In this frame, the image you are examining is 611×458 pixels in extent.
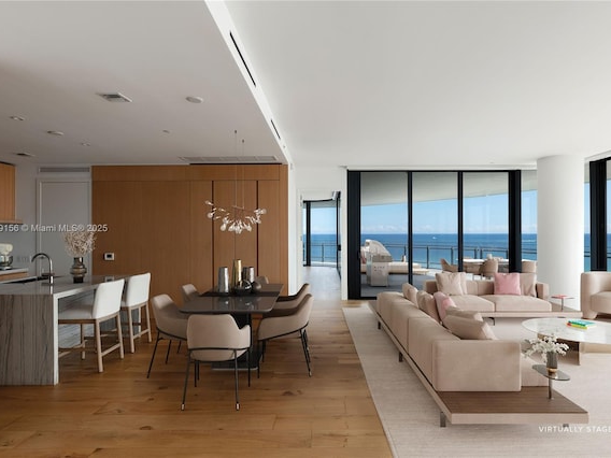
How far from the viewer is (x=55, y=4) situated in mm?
2036

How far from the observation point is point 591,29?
259 cm

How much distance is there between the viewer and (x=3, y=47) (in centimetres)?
251

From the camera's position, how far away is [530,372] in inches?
118

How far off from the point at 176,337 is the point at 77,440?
1.23 m

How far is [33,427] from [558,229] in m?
7.72

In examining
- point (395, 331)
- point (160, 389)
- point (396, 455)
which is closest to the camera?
point (396, 455)

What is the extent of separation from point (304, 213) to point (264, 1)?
10686mm

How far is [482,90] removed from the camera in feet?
12.3

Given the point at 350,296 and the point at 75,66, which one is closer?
the point at 75,66

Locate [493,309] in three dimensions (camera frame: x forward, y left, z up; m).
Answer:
(5.83, -2.79, -1.19)

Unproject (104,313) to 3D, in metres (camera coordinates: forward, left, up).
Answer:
(4.37, 2.18, -0.92)

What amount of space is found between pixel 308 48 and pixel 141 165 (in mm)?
4730

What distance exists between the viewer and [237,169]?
6.66 meters

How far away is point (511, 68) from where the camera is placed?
3204 millimetres

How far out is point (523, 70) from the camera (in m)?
3.25

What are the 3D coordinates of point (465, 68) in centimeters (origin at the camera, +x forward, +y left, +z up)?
(321, -130, 131)

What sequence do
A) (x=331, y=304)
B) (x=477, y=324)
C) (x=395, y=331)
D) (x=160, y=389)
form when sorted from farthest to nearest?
(x=331, y=304), (x=395, y=331), (x=160, y=389), (x=477, y=324)

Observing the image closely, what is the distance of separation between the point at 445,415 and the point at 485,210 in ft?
21.4

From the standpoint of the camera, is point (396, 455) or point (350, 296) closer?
point (396, 455)

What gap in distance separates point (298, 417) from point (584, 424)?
6.78 ft

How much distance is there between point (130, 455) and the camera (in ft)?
8.59

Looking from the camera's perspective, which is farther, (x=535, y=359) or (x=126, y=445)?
(x=535, y=359)
